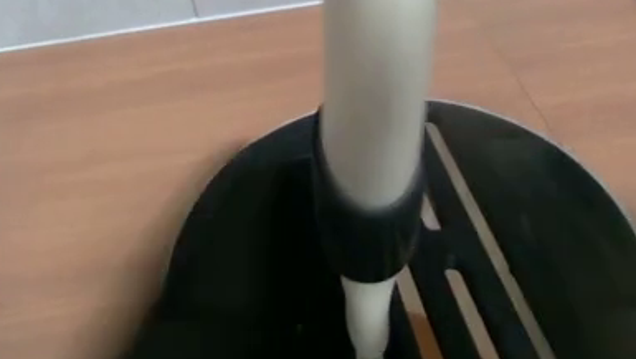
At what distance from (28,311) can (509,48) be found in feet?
1.609

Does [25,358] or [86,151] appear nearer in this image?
[25,358]

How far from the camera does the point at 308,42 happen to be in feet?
1.896

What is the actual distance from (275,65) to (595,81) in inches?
12.45

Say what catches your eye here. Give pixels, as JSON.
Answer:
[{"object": "utensil", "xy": [379, 90]}]

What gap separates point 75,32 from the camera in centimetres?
60.2

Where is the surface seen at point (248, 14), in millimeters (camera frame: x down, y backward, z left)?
(-190, -622, 79)

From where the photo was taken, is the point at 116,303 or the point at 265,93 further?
the point at 265,93

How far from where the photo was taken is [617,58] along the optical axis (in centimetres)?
53.2

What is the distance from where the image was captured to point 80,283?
393 millimetres

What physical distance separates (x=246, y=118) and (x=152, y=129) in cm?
8.5

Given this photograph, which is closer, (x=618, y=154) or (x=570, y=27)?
(x=618, y=154)

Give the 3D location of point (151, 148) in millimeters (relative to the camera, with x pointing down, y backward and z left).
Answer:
(-28, -482, 146)

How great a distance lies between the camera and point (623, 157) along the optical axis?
442mm

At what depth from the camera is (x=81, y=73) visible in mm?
560

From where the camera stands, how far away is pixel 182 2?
60.1 centimetres

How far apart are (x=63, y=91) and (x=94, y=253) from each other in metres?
0.210

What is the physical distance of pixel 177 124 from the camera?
50.0 cm
